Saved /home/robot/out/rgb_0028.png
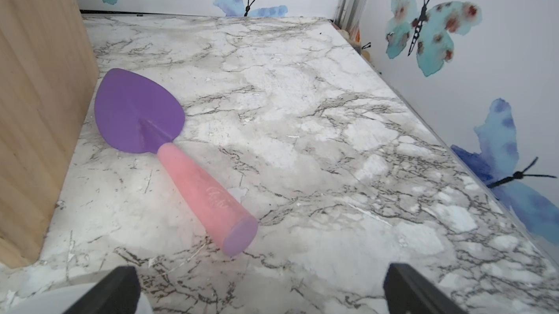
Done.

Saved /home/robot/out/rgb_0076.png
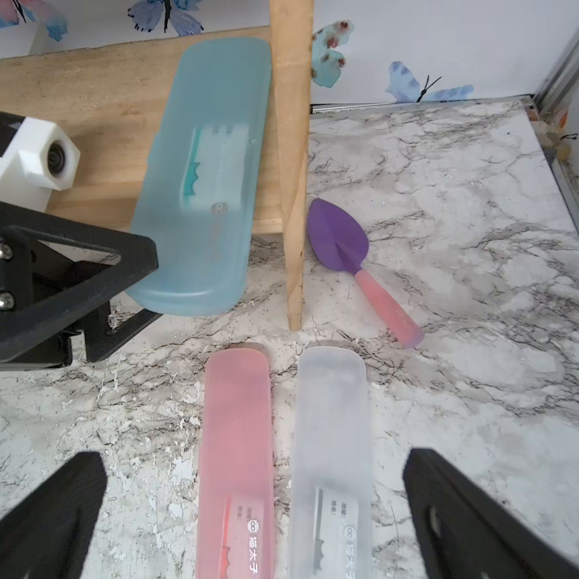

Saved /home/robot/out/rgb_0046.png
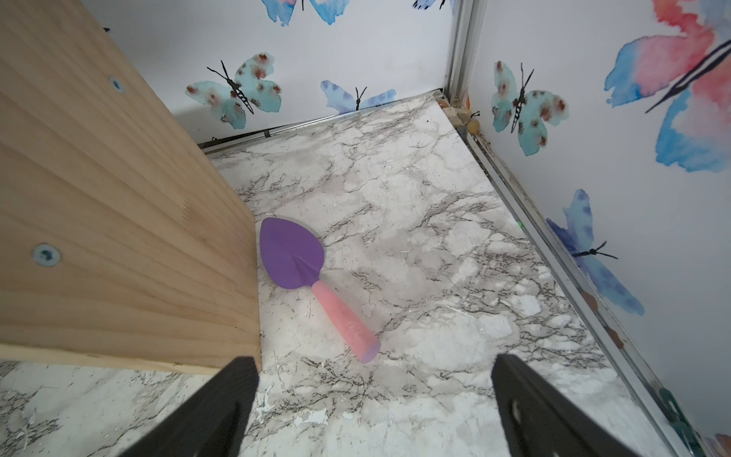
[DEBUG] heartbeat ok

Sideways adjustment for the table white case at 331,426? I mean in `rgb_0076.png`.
88 mm to the right
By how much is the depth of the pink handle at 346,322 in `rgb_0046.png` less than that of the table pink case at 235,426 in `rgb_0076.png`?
84 mm
